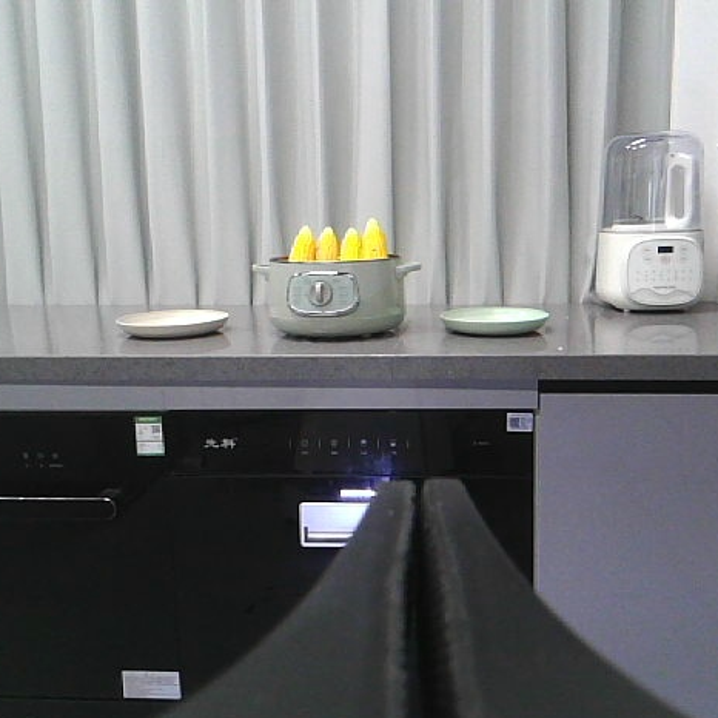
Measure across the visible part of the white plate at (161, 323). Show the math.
Physical size ≈ 18.3 cm
Edge pixels: (117, 323), (224, 323)
Size in the image = 224 − 117 = 107 px
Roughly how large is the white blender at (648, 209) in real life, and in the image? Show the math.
Physical size ≈ 35.9 cm
Edge pixels: (648, 134), (648, 310)
Size in the image = 310 − 134 = 176 px
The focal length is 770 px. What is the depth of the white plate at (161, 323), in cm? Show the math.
Depth = focal length × physical size ÷ size in the image = 770 × 18.3 ÷ 107 = 131.7 cm
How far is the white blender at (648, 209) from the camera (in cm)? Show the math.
Depth = focal length × physical size ÷ size in the image = 770 × 35.9 ÷ 176 = 157.1 cm
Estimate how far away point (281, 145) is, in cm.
175.0
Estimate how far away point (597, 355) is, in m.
1.159
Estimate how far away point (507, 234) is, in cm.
176.9
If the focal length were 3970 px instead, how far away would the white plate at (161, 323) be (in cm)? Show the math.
Depth = focal length × physical size ÷ size in the image = 3970 × 18.3 ÷ 107 = 679.0 cm
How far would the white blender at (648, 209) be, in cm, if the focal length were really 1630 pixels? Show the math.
Depth = focal length × physical size ÷ size in the image = 1630 × 35.9 ÷ 176 = 332.5 cm
